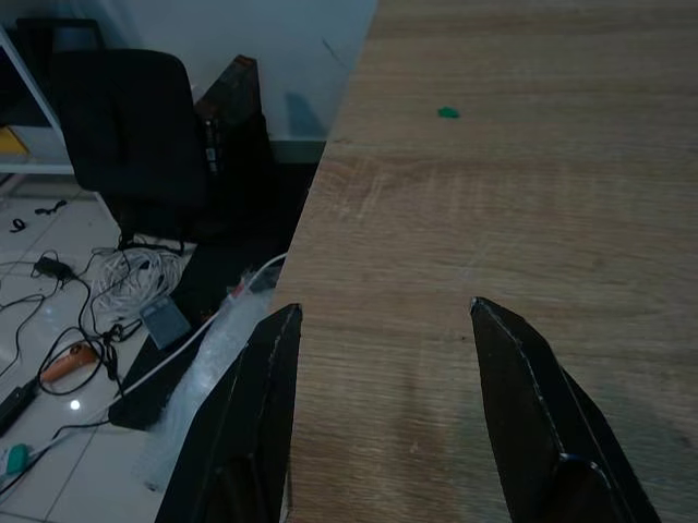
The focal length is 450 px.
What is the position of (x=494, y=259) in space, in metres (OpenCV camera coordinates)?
(0.066, 0.000, 0.207)

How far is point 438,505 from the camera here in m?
0.144

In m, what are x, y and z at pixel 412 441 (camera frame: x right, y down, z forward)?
(0.021, 0.065, 0.158)

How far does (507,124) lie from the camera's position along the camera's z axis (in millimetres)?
272

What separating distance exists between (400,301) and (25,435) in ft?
3.169

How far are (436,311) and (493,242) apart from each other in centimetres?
4.9

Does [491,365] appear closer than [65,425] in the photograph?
Yes

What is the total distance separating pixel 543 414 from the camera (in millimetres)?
71

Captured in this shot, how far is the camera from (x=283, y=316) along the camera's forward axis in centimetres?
10.2

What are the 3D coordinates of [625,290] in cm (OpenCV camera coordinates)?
(11.5, 1.3, 18.6)

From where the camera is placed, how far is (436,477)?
150 mm

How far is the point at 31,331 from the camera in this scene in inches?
39.07

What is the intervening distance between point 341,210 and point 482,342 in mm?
151

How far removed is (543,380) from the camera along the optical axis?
7.6 centimetres

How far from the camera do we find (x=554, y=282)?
19.3cm

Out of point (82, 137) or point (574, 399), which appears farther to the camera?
point (82, 137)

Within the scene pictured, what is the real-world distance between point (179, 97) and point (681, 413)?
0.906 meters

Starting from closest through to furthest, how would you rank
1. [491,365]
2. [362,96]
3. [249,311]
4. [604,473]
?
[604,473], [491,365], [362,96], [249,311]

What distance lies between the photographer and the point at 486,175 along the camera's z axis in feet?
0.803

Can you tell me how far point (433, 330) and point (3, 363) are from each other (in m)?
1.103

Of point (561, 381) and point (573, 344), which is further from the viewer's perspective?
point (573, 344)

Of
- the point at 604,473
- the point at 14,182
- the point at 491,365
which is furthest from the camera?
the point at 14,182
